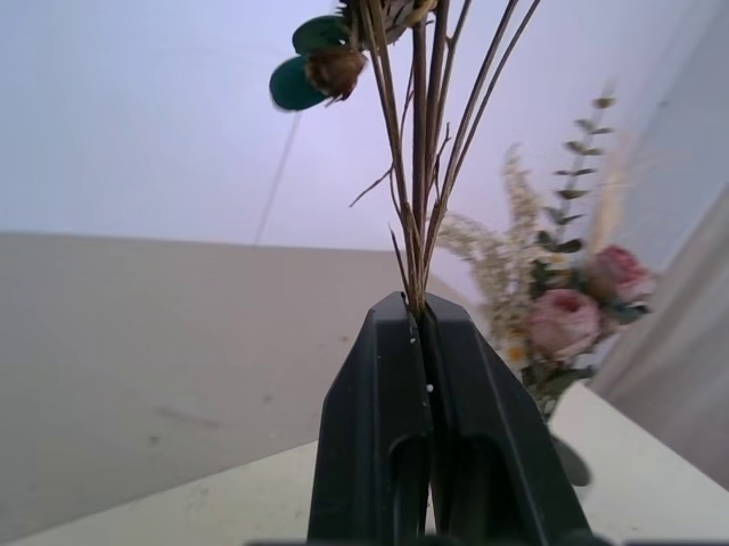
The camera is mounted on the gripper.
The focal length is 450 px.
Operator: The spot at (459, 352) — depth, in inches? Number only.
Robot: 2.9
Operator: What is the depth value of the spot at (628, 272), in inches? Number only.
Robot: 10.0
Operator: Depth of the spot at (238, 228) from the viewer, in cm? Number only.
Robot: 67.7
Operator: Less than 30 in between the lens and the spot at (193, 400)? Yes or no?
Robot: Yes
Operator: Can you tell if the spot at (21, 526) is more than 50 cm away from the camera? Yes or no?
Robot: No
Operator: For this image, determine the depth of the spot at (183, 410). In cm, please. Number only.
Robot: 38.1
